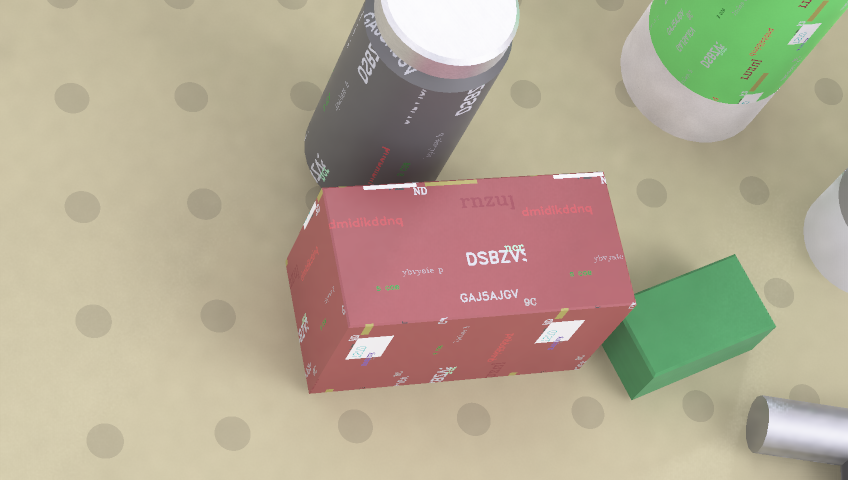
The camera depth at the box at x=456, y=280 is 34.3 inches.
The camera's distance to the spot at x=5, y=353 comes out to 34.9 inches.
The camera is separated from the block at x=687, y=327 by 37.2 inches.
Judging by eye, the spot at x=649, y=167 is 40.0 inches from the camera.
